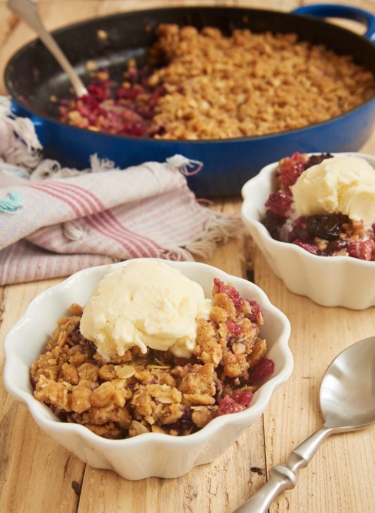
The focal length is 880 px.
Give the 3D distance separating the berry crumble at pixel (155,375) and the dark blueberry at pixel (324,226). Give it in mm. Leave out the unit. 126
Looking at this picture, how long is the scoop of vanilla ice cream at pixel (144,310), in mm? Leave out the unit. 55
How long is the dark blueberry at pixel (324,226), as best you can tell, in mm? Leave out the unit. 18
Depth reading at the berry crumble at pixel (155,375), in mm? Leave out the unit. 364
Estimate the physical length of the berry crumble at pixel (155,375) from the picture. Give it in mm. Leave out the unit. 98
